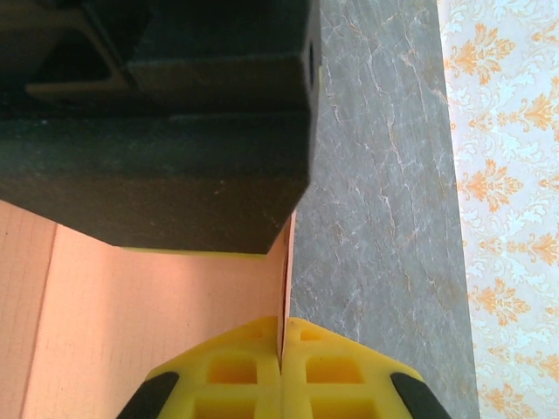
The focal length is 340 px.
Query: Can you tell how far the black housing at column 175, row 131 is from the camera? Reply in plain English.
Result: It's roughly 46 mm from the lens.
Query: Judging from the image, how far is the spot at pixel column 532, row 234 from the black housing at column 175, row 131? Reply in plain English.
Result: About 432 mm.
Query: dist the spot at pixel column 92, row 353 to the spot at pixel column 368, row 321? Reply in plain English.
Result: ~216 mm
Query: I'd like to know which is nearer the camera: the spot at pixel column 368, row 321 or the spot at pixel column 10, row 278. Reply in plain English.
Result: Should be the spot at pixel column 10, row 278.
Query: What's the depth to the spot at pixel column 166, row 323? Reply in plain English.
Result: The spot at pixel column 166, row 323 sits about 147 mm away.
